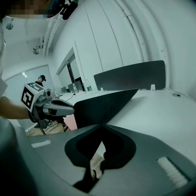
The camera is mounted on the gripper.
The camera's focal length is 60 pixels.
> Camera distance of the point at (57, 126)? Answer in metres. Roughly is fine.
Somewhere near 1.52 m.
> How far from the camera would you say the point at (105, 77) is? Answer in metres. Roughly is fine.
The camera is 0.69 m from the point at (105, 77).
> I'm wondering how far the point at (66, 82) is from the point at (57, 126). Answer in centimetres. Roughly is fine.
About 161 cm apart.
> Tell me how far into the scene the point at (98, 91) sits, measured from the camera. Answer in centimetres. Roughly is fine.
Somewhere near 88 cm.
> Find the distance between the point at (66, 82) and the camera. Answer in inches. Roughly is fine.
The depth is 83 in.
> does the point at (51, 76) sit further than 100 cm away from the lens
Yes.
